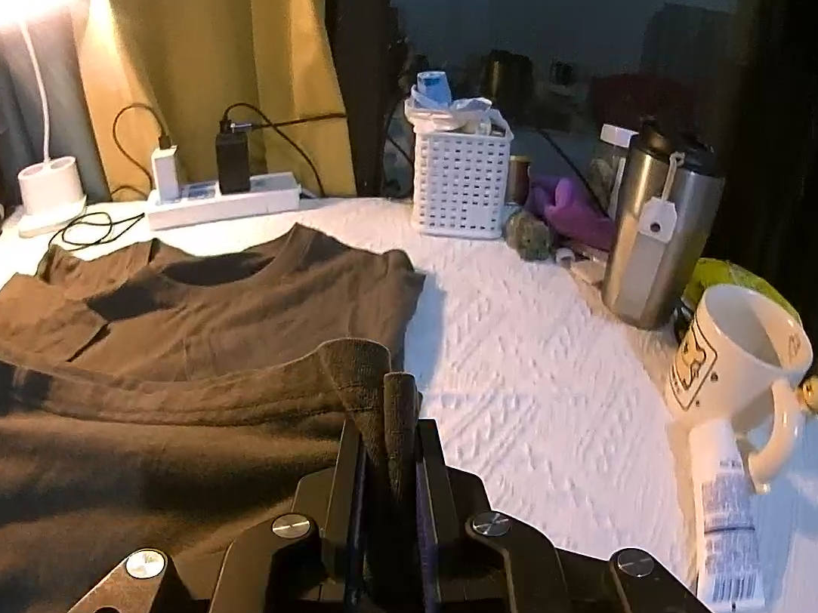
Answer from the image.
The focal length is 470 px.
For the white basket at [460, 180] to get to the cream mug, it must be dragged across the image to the right.
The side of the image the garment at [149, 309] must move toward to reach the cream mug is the right.
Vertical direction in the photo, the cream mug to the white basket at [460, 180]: up.
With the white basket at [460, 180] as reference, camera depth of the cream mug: closer.
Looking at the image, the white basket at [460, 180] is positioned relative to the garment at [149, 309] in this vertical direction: up.
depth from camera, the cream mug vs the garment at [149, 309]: closer
